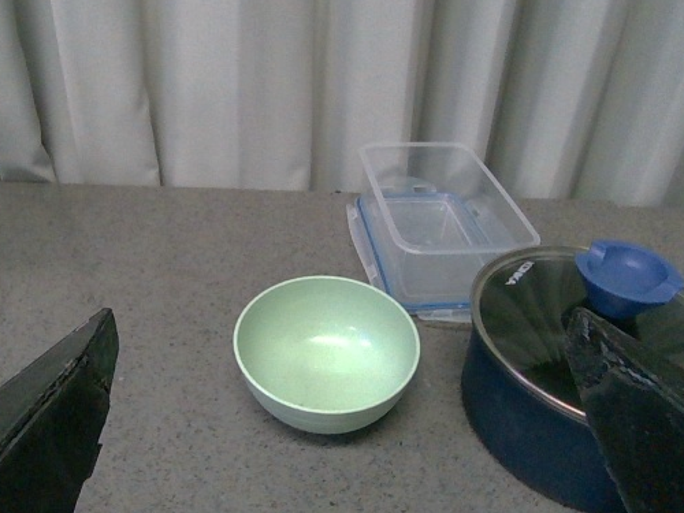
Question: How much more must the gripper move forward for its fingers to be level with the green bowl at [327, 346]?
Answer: 254mm along the approach axis.

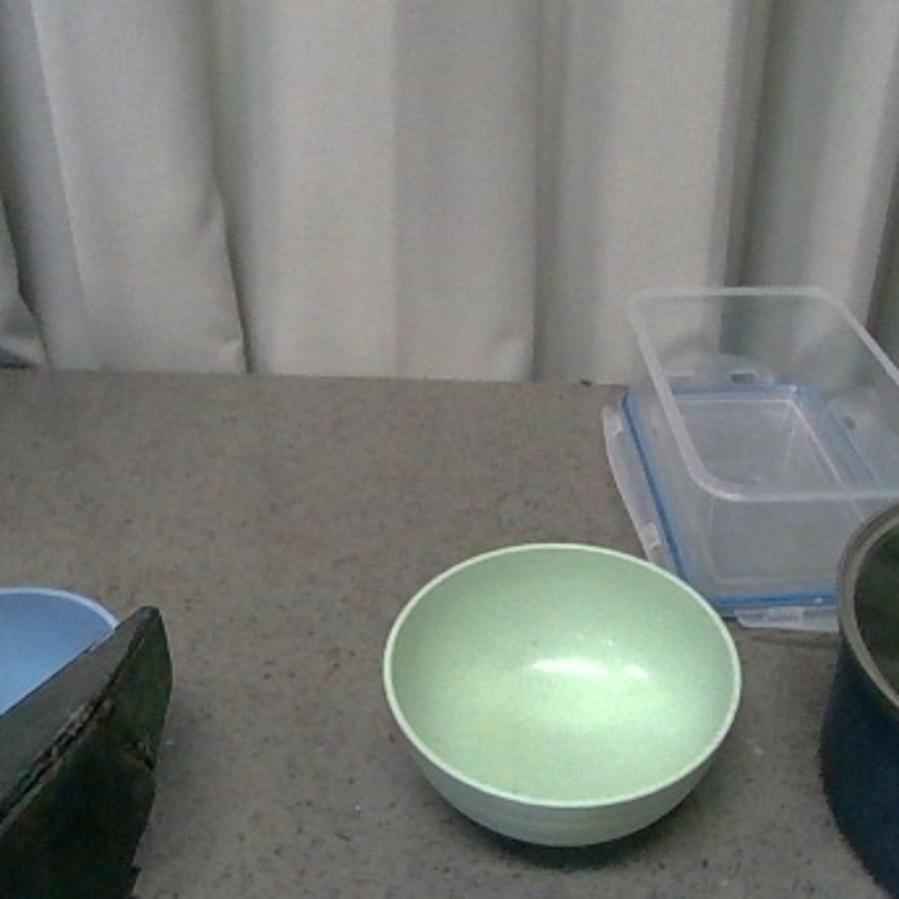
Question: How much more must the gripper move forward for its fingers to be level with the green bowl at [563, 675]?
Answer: 256mm along the approach axis.

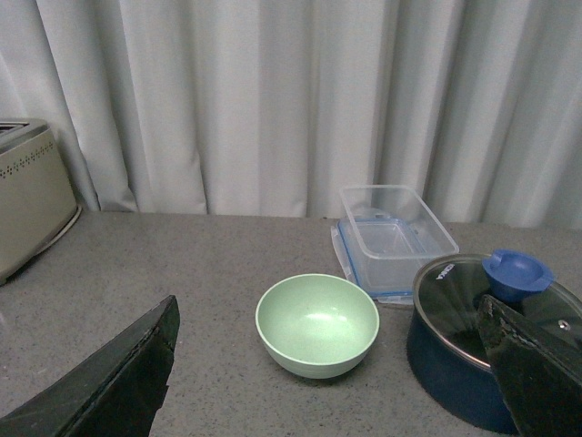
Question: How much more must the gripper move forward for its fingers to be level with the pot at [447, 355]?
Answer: 151mm along the approach axis.

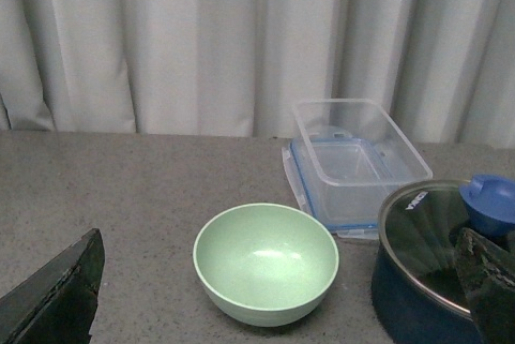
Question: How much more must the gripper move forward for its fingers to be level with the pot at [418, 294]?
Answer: 152mm along the approach axis.

